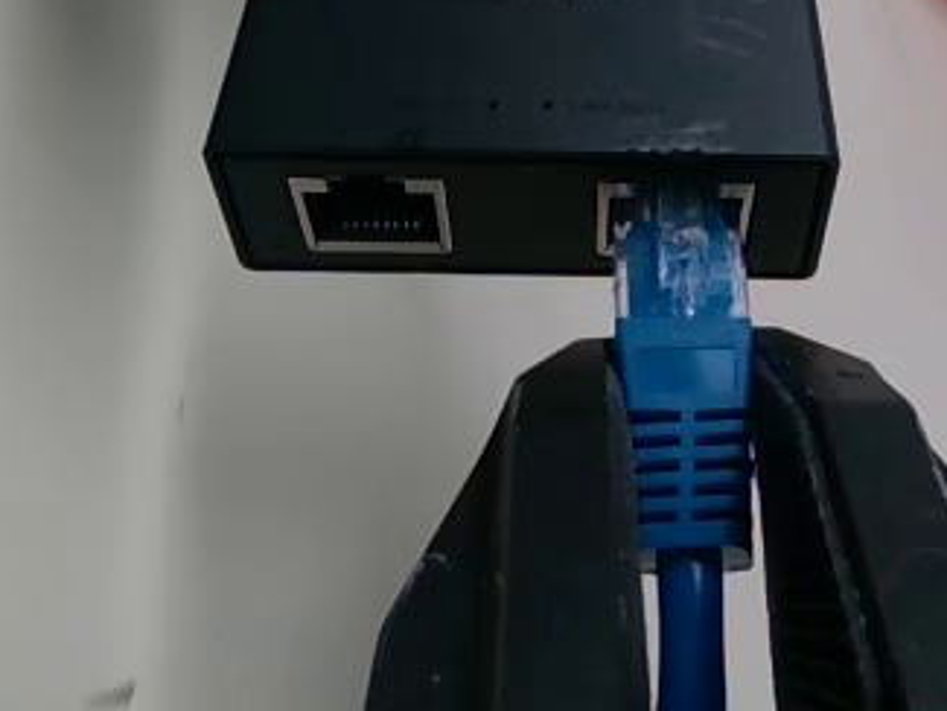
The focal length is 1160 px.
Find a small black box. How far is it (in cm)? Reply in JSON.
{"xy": [493, 42], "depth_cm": 11.4}
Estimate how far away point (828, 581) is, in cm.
6.9
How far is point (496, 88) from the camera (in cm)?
11.0
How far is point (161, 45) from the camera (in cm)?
22.5
